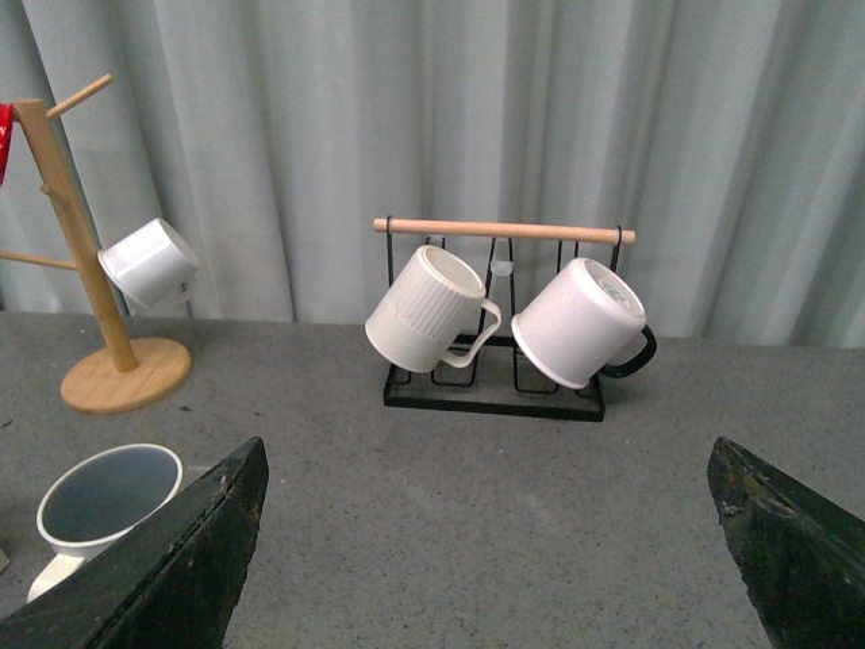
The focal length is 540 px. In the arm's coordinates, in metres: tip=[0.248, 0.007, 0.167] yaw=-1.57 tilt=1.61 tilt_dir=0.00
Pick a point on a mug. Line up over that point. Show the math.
Mug: pixel (412, 327)
Spot straight below the gripper: below the picture
Error right in the picture ≈ -0.032 m
Error up in the picture ≈ 0.354 m
Picture right, in the arm's axes = (cos(yaw), sin(yaw)) = (cos(-1.57), sin(-1.57)) = (0.001, -1.000)
Picture up, in the arm's axes = (-sin(yaw), cos(yaw)) = (1.000, 0.001)
Move = error right · picture right + error up · picture up = -0.032 · (0.001, -1.000) + 0.354 · (1.000, 0.001) = (0.354, 0.032) m
Target = tip + move = (0.248, 0.007) + (0.354, 0.032) = (0.602, 0.039) m
Length of the move = √(0.354² + 0.032²) = 0.355 m
Lined up before the move (within 0.02 m)? 0.355 ≥ 0.02, so no
